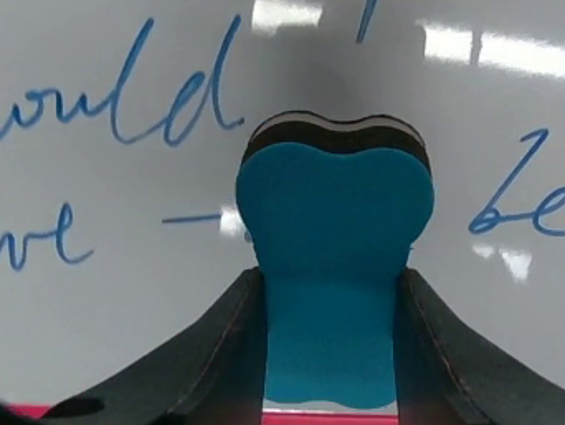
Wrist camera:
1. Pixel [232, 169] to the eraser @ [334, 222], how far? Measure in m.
0.071 m
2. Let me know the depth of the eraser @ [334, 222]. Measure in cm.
13.5 cm
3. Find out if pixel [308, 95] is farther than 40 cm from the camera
no
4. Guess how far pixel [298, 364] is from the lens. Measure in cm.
15.1 cm
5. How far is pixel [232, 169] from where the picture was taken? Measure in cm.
19.9 cm
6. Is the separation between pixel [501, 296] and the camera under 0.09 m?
no
